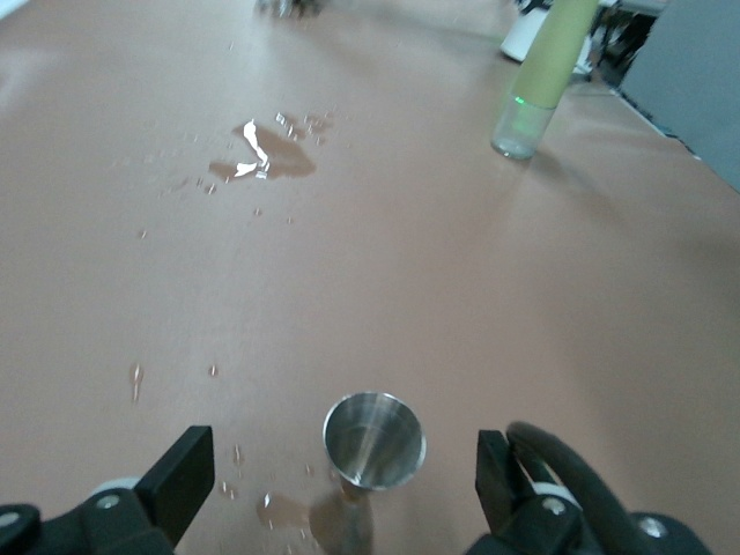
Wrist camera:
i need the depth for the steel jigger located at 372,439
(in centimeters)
22.5
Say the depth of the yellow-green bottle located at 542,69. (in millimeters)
609
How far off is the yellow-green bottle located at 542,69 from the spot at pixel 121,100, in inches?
22.5
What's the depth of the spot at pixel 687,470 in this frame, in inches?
14.3
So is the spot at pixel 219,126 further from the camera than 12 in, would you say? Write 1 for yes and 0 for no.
1
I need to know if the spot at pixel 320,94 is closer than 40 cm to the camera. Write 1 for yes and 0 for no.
0
